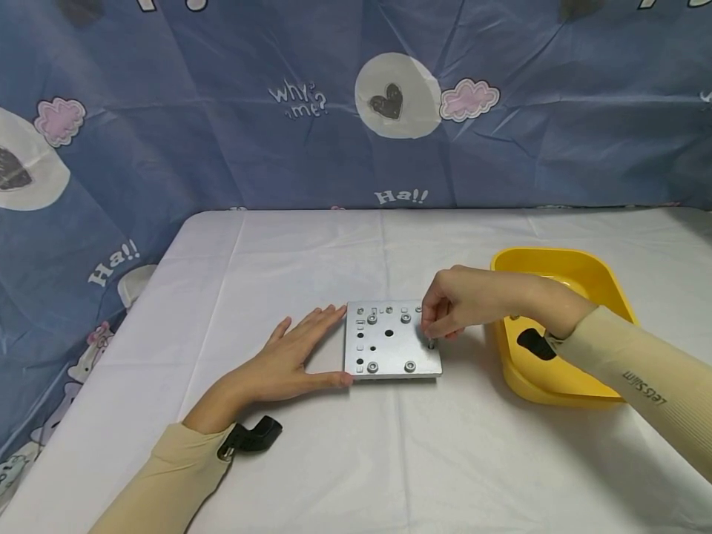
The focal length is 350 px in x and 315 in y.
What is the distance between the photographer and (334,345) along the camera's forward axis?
49.1 cm

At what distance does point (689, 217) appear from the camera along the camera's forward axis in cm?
62.2

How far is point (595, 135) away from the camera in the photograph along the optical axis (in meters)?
0.527

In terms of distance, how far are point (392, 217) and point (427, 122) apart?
0.746ft

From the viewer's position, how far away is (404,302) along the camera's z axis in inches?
19.55

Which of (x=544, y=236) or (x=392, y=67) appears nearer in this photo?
(x=392, y=67)

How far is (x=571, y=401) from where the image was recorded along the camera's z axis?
0.416 m

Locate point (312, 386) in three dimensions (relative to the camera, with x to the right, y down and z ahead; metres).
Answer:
(-0.050, 0.156, 0.418)

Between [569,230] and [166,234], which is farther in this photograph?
[166,234]

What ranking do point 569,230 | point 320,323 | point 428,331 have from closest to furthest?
point 428,331, point 320,323, point 569,230

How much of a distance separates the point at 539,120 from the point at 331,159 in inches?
12.96

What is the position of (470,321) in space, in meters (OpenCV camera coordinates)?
(0.120, 0.063, 0.366)

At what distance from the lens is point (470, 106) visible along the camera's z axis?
49.1cm

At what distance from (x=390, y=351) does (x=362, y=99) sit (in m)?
0.384

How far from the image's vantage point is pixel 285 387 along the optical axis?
407 mm

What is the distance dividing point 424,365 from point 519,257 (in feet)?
0.737

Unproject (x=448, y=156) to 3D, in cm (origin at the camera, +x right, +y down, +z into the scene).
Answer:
(14.6, -19.3, 55.4)

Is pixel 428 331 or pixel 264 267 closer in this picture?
pixel 428 331

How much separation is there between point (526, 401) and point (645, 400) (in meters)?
0.169

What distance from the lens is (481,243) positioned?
2.014ft

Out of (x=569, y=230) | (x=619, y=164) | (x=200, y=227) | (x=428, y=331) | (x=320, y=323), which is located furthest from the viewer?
(x=200, y=227)

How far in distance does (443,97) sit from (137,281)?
1.993 feet

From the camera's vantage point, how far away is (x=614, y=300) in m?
0.456
